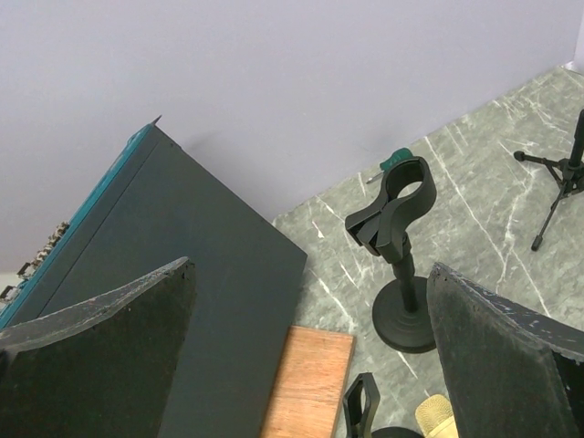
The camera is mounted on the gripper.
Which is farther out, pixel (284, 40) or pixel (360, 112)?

pixel (360, 112)

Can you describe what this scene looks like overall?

A grey marbled surface meets a plain pale wall, with a large dark box with a teal edge and knobs on the left. Near the middle is a black stand with a round base and a clip on top, with a flat piece of wood, a yellow object and part of another black stand closer to the camera. A small black tripod is at the right edge, and two dark gripper fingers reach in from the lower corners.

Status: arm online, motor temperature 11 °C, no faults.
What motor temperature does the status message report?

The reported motor temperature is 11 °C.

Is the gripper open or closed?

It is open.

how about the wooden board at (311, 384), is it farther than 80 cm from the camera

no

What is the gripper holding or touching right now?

It doesn't appear to be holding anything, as there is nothing gripped between its fingers.

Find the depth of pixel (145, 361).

around 10.9 cm

